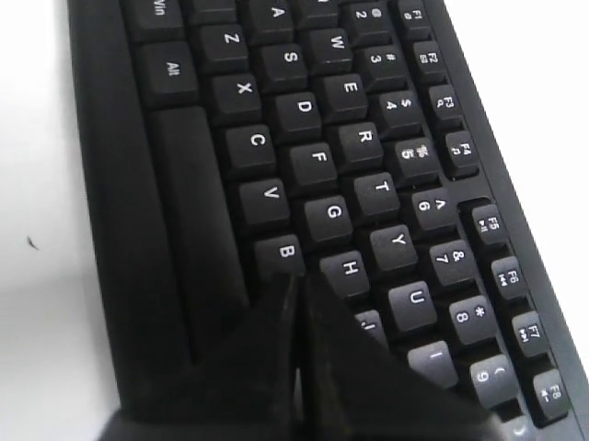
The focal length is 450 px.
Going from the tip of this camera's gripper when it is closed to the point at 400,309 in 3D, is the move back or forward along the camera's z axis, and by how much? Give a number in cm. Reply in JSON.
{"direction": "forward", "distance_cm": 2.4}

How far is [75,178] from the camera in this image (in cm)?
15.0

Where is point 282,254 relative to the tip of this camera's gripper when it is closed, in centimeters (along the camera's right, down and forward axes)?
(-0.5, -1.7, 2.0)

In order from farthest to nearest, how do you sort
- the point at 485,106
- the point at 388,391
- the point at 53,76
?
the point at 485,106 > the point at 53,76 > the point at 388,391

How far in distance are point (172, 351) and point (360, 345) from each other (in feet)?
0.229

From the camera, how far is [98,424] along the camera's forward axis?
134mm

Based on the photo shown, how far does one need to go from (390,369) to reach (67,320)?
0.108 meters

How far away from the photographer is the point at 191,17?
156mm

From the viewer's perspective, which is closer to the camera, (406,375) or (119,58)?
(406,375)

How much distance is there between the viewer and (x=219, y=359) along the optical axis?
0.238 feet

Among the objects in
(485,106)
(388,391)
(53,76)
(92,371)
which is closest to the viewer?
(388,391)

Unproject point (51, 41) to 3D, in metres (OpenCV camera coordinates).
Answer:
(-0.085, -0.056, 0.161)

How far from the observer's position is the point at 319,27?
0.556 ft

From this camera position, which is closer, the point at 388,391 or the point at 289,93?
the point at 388,391

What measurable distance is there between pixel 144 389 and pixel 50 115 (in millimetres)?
95

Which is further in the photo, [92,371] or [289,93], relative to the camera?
[289,93]

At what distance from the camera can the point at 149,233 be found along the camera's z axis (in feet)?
0.447

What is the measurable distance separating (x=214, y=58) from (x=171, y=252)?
0.066 meters

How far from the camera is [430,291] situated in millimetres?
151

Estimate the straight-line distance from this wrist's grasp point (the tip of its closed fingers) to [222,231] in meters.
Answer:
0.038

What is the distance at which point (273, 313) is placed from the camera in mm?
91

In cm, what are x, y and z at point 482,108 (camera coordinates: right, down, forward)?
(7.4, -3.6, 17.8)

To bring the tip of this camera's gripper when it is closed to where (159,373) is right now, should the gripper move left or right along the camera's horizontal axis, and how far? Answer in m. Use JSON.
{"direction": "left", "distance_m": 0.039}

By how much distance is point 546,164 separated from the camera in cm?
20.9

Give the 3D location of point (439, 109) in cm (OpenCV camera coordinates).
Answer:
(5.4, -3.4, 16.9)

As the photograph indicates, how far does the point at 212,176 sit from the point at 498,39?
0.164 meters

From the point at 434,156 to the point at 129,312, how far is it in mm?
114
